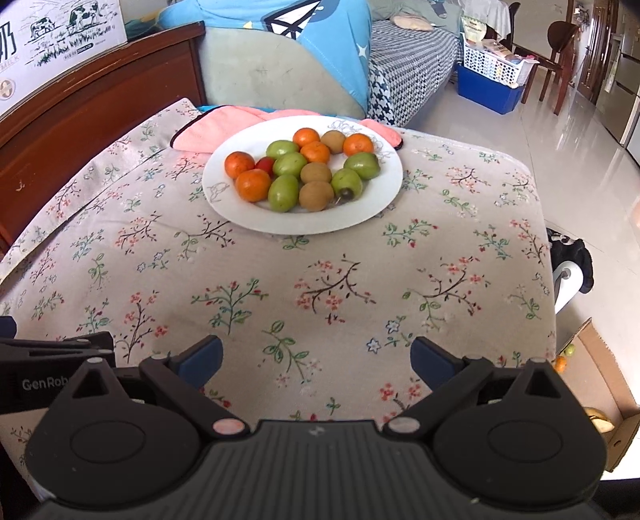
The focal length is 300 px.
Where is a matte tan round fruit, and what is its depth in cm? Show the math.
Location: (312, 172)
Edge pixels: (301, 173), (331, 171)
Size in pixels = √((331 − 301)² + (173 − 171)²) = 30 px
True size ≈ 2.7 cm
Depth = focal length × true size ÷ size in pixels = 300 × 2.7 ÷ 30 = 27.0 cm
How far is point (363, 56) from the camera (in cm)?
35.1
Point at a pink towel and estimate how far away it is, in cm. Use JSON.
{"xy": [216, 125], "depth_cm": 34.5}
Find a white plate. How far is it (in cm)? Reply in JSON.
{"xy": [381, 190], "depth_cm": 26.3}
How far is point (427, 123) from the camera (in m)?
1.12
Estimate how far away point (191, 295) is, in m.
0.21
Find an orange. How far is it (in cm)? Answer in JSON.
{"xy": [252, 185], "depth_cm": 24.8}
